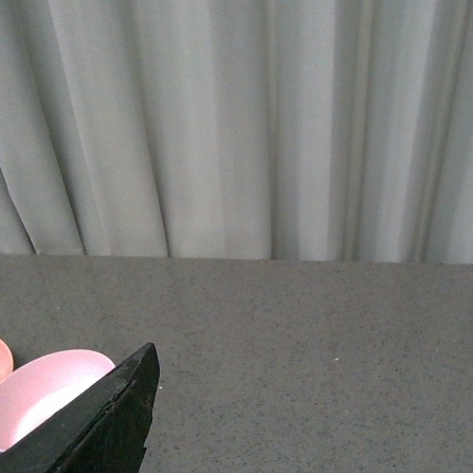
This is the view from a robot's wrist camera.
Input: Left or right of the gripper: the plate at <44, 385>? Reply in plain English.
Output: Relative to my fingers, the plate at <44, 385> is on my left.
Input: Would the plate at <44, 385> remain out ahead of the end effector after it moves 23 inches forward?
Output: Nope.
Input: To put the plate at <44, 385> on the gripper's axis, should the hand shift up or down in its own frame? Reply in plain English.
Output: In the gripper frame, the vertical direction toward the plate at <44, 385> is down.
